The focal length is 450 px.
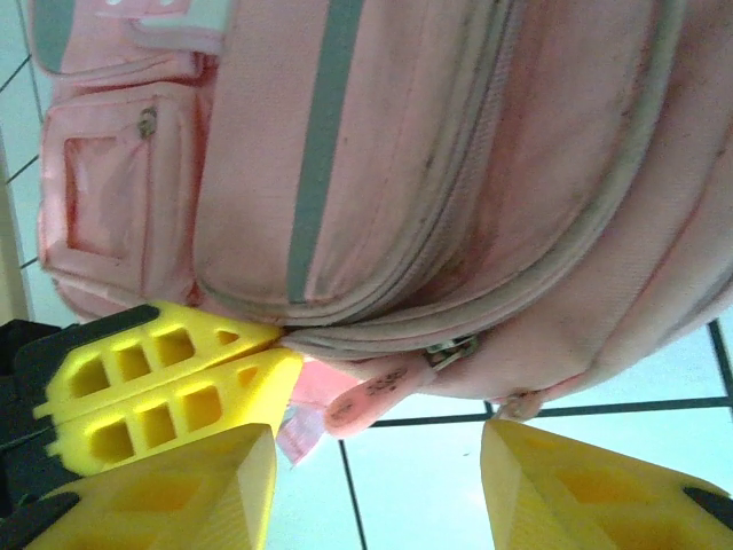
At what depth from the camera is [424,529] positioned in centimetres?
25.4

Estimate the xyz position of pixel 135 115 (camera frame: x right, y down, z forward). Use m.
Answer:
(-0.118, -0.085, 0.230)

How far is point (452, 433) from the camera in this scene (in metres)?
0.24

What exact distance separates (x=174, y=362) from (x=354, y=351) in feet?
0.17

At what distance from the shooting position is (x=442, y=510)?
24.7 cm

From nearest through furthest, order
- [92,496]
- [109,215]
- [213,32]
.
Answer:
[92,496] → [213,32] → [109,215]

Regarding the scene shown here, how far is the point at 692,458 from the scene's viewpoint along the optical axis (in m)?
0.18

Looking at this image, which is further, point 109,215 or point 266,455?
point 109,215

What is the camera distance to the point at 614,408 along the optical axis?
19.9 cm

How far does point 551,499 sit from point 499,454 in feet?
0.07

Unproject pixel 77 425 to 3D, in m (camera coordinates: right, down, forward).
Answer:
(-0.077, 0.039, 0.120)

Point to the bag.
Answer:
[458, 172]

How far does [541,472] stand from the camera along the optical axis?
0.223ft

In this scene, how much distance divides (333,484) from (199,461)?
0.23m

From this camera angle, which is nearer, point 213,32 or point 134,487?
point 134,487

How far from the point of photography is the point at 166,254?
21.3cm

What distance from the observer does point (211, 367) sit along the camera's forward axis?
131 millimetres

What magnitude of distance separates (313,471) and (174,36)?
10.29 inches
